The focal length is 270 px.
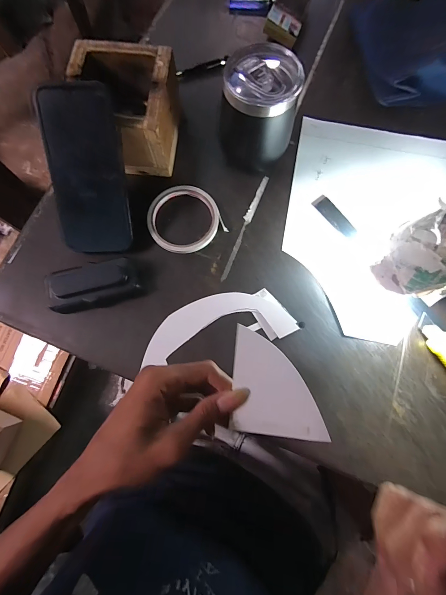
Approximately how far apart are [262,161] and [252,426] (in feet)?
1.008

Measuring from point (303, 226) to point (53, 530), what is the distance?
15.07 inches

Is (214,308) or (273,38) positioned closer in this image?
(214,308)

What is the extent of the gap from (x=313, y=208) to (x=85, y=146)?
283 millimetres

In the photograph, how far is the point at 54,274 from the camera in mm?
321

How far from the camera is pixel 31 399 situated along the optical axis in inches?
36.50

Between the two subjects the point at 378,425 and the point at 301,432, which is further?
the point at 378,425

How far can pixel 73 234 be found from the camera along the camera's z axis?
1.058 ft

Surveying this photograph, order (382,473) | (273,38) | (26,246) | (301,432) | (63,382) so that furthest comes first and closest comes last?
(63,382) > (273,38) > (26,246) > (382,473) > (301,432)

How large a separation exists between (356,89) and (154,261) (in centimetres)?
39.5

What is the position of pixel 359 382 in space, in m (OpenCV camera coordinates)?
(0.157, 0.098, 0.311)

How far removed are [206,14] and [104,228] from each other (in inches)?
15.84

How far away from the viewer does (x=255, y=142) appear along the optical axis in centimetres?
32.1

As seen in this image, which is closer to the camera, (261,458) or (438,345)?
(438,345)

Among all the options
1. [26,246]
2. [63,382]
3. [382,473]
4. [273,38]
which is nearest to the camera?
[382,473]

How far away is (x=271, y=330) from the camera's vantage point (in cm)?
32.1

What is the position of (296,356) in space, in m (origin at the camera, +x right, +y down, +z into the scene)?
(0.087, 0.069, 0.317)

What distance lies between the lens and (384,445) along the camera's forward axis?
296 millimetres

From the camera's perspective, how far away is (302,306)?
33.1 cm

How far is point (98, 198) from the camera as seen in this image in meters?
0.316

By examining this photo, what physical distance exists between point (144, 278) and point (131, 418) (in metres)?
0.173

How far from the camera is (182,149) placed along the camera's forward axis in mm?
385

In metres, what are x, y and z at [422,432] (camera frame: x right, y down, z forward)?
(0.221, 0.150, 0.299)
